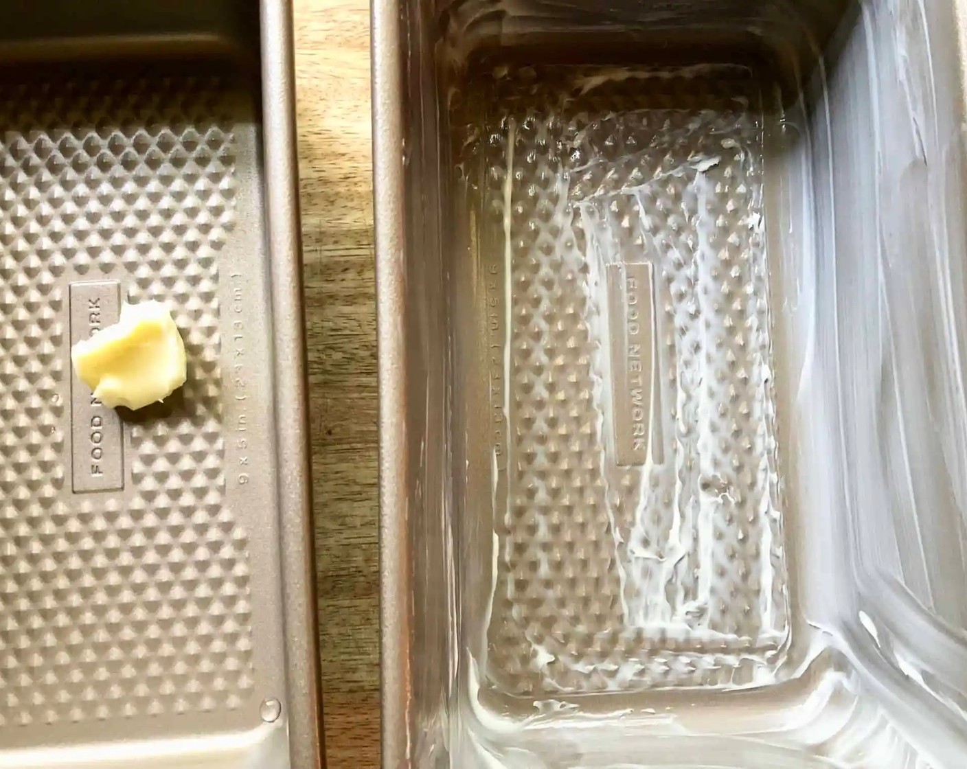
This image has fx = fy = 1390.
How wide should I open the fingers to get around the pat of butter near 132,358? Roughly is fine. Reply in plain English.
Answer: To grasp the pat of butter near 132,358, the gripper must open about 3 centimeters.
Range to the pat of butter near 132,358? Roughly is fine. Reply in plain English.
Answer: The camera depth at the pat of butter near 132,358 is 42 centimeters.
